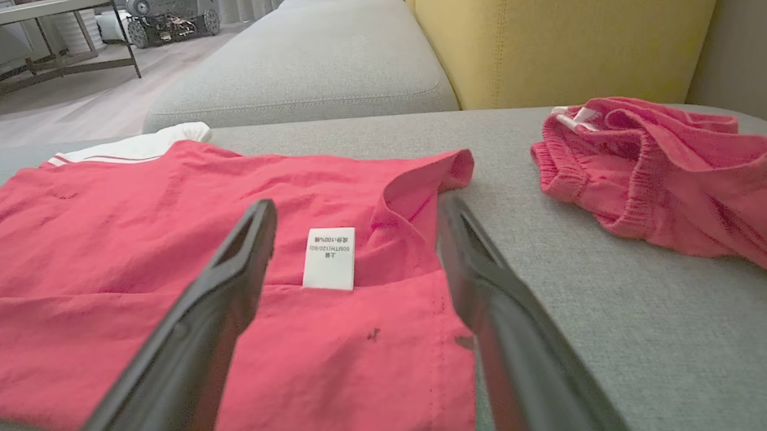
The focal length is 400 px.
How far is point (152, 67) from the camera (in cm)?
250.8
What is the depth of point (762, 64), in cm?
46.4
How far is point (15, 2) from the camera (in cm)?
244.5
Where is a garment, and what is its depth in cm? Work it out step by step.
Pixel: (685, 185)
Edge pixels: (692, 255), (729, 117)
Size in the image = √((729 - 692)² + (255 - 117)²) = 143 px
Physical size ≈ 7.9 cm
Depth = focal length · physical size / size in the image = 400 · 7.9 / 143 = 22.1 cm
